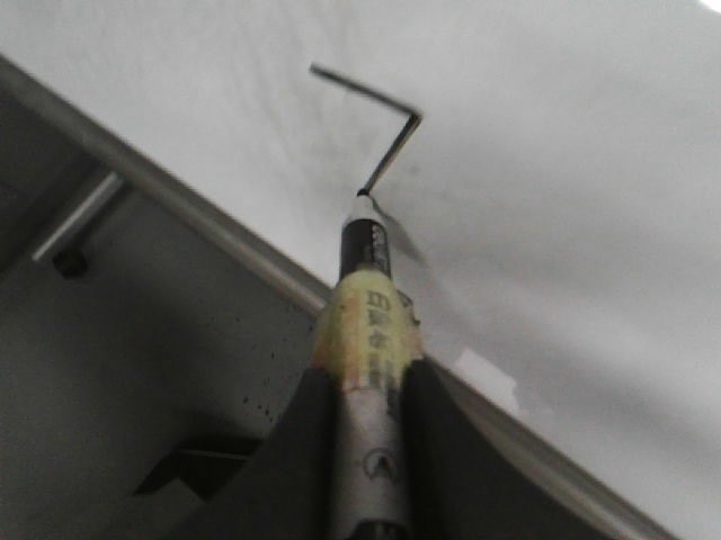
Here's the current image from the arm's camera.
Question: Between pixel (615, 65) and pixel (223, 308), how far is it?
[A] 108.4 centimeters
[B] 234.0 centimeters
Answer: A

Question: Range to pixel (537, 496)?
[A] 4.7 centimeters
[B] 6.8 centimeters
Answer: B

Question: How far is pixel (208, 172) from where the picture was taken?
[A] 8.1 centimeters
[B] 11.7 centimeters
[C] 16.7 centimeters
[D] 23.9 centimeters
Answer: D

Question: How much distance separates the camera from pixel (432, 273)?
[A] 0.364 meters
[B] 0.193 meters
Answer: B

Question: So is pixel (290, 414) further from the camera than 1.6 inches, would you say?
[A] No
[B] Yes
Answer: B

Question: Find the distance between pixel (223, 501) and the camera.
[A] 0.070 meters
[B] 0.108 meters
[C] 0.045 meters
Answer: A

